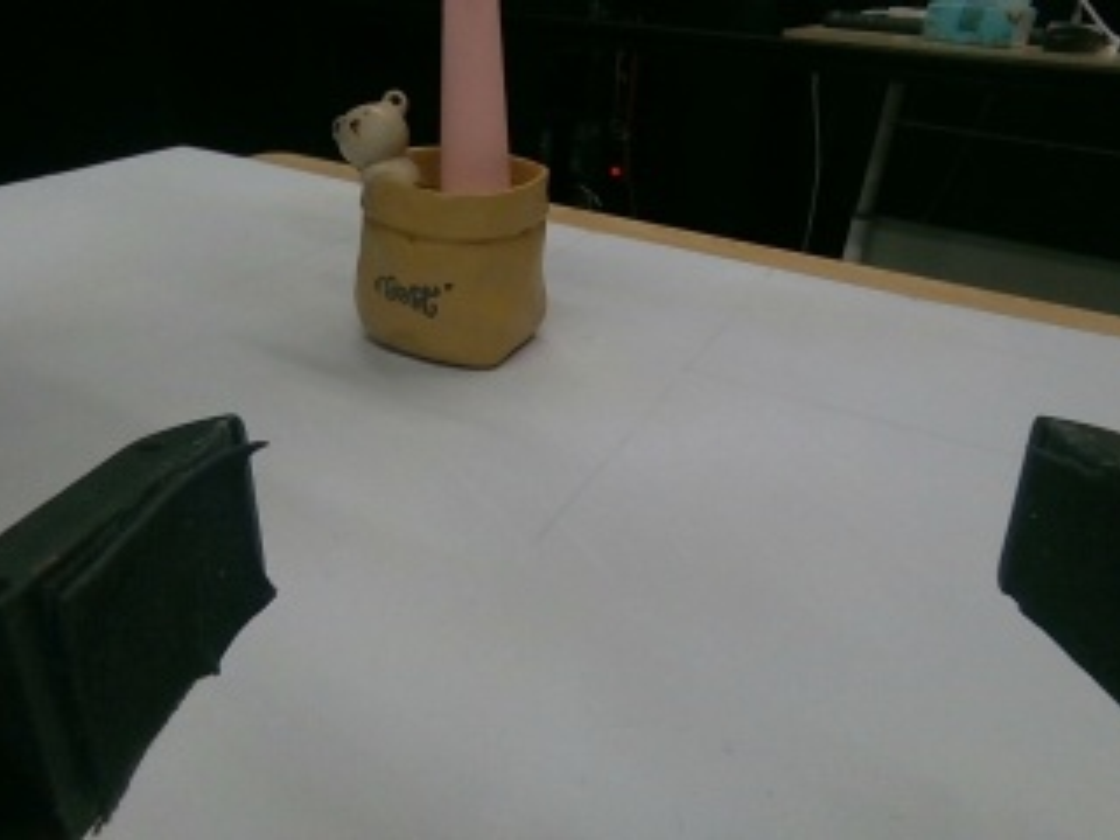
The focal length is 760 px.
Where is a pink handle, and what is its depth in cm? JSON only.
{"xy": [474, 89], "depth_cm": 29.8}
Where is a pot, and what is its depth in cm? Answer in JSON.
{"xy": [453, 278], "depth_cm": 30.5}
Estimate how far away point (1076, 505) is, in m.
0.079
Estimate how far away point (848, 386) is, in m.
0.328
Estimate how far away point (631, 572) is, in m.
0.225
